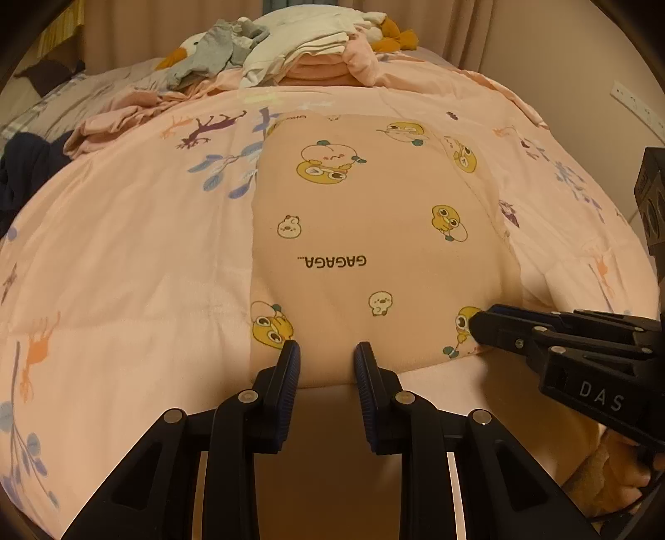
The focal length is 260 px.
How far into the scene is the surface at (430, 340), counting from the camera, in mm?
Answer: 124 mm.
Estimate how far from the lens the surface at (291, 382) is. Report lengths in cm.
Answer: 9.1 cm.
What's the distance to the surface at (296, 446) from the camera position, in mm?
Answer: 96 mm.
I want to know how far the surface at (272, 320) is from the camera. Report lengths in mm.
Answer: 124 mm.
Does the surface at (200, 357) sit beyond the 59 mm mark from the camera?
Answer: Yes.
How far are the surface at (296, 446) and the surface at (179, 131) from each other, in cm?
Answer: 40.7 cm.
